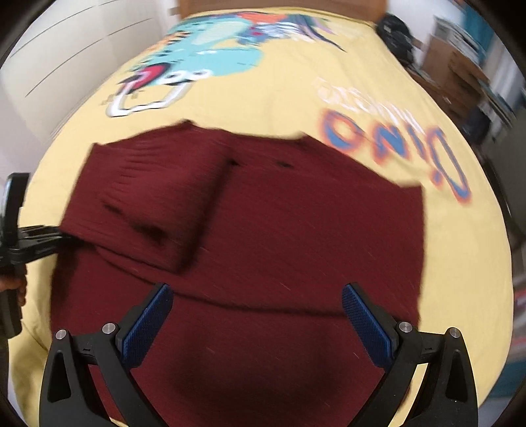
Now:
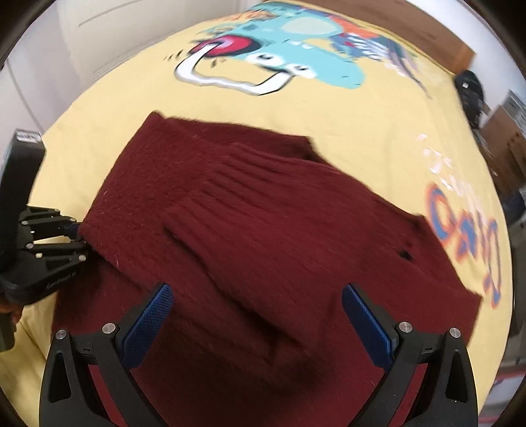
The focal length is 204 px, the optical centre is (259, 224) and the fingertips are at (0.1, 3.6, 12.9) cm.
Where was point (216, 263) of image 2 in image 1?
[128, 208]
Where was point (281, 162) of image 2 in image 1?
[164, 140]
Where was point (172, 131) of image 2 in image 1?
[104, 151]
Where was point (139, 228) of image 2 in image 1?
[89, 210]
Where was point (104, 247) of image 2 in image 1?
[71, 229]
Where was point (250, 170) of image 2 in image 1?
[143, 152]
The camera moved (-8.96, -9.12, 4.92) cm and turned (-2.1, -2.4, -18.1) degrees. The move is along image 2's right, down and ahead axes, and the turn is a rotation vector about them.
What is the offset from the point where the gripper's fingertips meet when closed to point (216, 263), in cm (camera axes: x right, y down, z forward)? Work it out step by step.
In image 1: (128, 208)
Lens distortion: too large to triangulate
Depth ≈ 12.6 cm
Right of the camera = (x − centre x) × depth ÷ focal length = (216 − 259) × 12.6 ÷ 204 = -2.7 cm
Down from the camera = (y − centre y) × depth ÷ focal length = (263 − 224) × 12.6 ÷ 204 = 2.4 cm
Offset = (right, down, depth) − fingertips = (-2.7, 2.4, 12.6) − (0.1, 3.6, 12.9) = (-2.8, -1.2, -0.3) cm
Between the fingers? maybe
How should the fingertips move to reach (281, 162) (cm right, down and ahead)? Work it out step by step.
In image 1: (164, 140)
Lens distortion: too large to triangulate
Depth ≈ 16.2 cm
Right of the camera ≈ 1.8 cm
Down from the camera ≈ -5.1 cm
Offset = (right, down, depth) − fingertips = (1.8, -5.1, 16.2) − (0.1, 3.6, 12.9) = (1.7, -8.7, 3.3) cm
Between the fingers? no
